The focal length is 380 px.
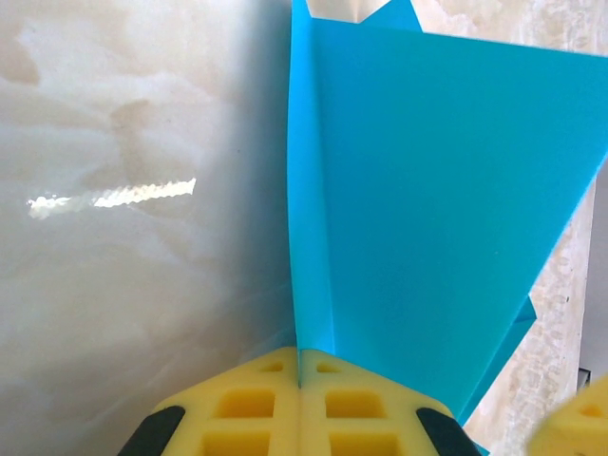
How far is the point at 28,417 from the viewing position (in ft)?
0.21

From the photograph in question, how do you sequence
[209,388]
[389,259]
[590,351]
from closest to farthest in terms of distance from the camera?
[209,388]
[389,259]
[590,351]

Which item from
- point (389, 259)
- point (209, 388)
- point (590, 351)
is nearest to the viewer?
point (209, 388)

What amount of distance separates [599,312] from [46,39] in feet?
2.12

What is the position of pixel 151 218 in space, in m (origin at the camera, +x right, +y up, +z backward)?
(-0.029, 0.002, -0.075)

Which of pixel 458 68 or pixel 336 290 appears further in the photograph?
pixel 336 290

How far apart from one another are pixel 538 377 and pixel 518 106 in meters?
0.35

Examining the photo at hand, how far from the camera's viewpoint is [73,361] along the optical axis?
6.8cm

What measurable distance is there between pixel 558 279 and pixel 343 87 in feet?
1.16

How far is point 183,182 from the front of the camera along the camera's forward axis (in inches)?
3.11

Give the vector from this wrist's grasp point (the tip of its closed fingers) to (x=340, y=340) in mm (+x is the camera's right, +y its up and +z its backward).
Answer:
(12, 2, -17)

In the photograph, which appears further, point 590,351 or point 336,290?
point 590,351

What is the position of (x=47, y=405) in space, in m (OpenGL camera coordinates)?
(-0.044, -0.031, -0.066)

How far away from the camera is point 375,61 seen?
8.8 cm

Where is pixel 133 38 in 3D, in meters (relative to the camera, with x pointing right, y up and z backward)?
(-0.031, 0.036, -0.069)

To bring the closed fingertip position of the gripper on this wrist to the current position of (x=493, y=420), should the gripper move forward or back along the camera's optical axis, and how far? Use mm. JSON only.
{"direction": "forward", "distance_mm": 158}

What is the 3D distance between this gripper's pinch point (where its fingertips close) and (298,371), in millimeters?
18

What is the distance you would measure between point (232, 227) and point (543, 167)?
70 mm

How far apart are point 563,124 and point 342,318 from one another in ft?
0.23

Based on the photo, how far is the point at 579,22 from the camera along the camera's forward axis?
0.983 ft

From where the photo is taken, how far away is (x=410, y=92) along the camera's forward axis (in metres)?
0.09

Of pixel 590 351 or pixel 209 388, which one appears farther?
pixel 590 351

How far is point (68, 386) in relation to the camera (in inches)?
2.66

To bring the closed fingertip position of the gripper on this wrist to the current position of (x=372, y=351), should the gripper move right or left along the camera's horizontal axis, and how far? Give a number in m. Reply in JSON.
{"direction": "right", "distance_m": 0.021}

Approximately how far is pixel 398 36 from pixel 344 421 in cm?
8.0

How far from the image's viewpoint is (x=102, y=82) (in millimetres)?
66

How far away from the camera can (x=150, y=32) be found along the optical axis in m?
0.07
